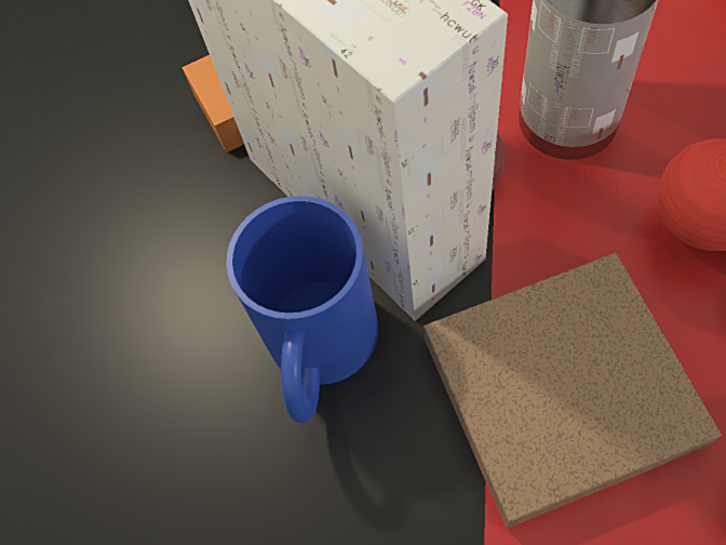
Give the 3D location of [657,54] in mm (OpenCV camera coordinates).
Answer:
(205, -152, 566)

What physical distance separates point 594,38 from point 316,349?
22.2cm

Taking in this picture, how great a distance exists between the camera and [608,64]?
45.1 centimetres

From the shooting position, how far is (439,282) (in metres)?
0.48

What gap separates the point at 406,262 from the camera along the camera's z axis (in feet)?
1.41

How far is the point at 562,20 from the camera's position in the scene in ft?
1.41

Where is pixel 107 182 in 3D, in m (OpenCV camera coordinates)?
(-0.174, -0.062, 0.565)

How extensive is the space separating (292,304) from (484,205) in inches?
5.42

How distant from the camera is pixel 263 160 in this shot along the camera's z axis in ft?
1.75

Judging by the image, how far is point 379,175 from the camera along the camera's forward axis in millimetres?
373

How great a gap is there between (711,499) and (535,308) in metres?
0.14

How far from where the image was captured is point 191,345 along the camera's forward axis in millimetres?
506

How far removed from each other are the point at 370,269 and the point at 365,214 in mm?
76

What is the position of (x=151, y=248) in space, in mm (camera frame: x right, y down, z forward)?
(-138, -16, 539)

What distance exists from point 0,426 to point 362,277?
247 millimetres

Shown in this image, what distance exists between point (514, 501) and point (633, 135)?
25.9cm

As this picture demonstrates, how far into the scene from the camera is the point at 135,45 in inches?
24.26

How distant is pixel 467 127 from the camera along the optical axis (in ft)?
1.19
